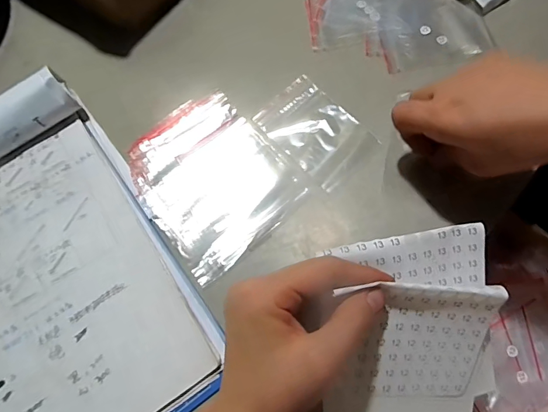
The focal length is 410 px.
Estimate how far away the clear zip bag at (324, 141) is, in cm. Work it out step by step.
Opposite edges: (275, 96), (358, 173)
True size ~ 10.0 cm
Size in pixels = sqrt((358 - 275)**2 + (173 - 96)**2) = 113 px
Distance from the camera = focal length * true size / size in pixels = 410 * 10.0 / 113 = 36.3 cm
